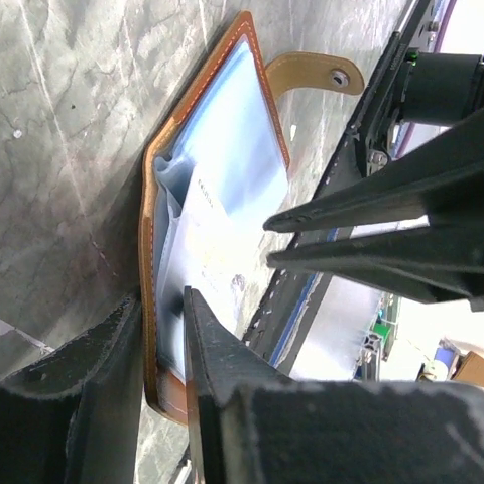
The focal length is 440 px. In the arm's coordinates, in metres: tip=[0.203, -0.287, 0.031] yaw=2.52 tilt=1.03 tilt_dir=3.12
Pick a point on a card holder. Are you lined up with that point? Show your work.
Card holder: pixel (210, 153)
Spot straight below the gripper: (165, 295)
Offset right in the picture ~ 0.043 m
Offset up in the picture ~ 0.041 m
Picture right, in the arm's axes = (cos(yaw), sin(yaw)) = (cos(2.52), sin(2.52)) = (-0.813, 0.582)
Picture up, in the arm's axes = (-sin(yaw), cos(yaw)) = (-0.582, -0.813)
Move = offset right * picture right + offset up * picture up = 0.043 * (-0.813, 0.582) + 0.041 * (-0.582, -0.813) = (-0.059, -0.008) m
New position = tip + move = (0.203, -0.287) + (-0.059, -0.008) = (0.144, -0.295) m
Length of the move = sqrt((-0.059)**2 + (-0.008)**2) = 0.060 m
Lined up (within 0.02 m)? 0.060 >= 0.02, so no
